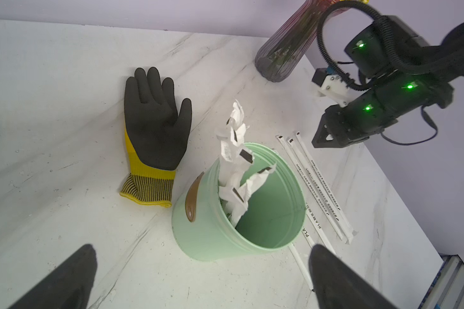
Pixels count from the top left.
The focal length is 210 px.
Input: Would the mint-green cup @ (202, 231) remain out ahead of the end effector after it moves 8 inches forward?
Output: No
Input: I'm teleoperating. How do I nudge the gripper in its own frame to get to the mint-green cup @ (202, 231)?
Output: 0.1 inches to the left, then 4.0 inches down, then 3.9 inches forward
